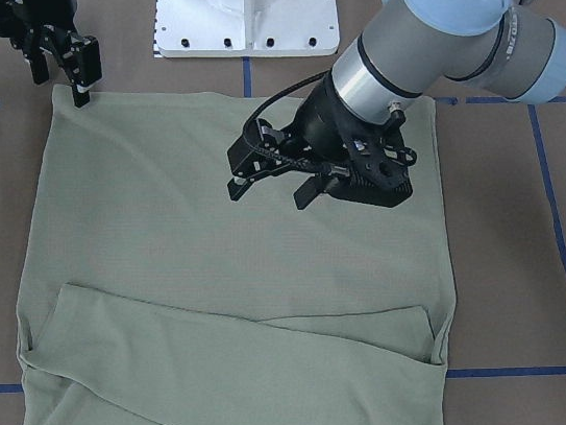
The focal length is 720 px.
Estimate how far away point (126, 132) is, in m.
0.961
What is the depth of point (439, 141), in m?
0.980
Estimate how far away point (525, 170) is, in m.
0.973
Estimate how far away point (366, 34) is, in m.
0.610
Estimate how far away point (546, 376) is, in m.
0.851
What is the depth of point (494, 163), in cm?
97.4
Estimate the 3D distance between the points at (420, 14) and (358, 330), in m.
0.397
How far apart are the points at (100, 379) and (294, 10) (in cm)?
60.5
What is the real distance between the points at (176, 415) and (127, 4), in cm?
62.8
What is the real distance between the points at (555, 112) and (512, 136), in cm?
7.8
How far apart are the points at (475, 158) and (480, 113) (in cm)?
7.9
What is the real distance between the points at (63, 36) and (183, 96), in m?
0.179
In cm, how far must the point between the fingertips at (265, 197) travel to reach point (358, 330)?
19.6
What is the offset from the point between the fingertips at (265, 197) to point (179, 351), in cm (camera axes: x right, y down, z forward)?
-10.1, 17.1, 4.9
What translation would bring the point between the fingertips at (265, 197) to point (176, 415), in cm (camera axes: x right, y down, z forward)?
-10.1, 24.0, 2.3
